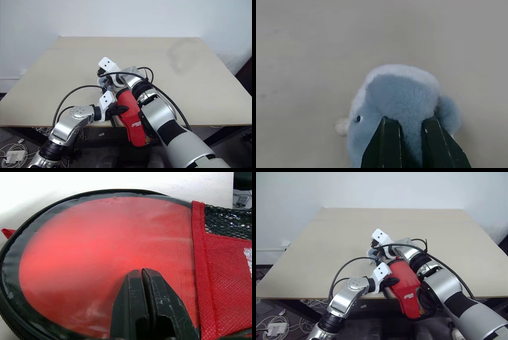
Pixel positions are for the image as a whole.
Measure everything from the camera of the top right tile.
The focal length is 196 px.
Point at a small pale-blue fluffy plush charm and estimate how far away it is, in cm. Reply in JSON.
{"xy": [399, 98], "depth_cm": 8.6}
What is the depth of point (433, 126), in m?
0.077
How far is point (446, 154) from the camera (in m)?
0.066
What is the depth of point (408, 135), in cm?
7.9
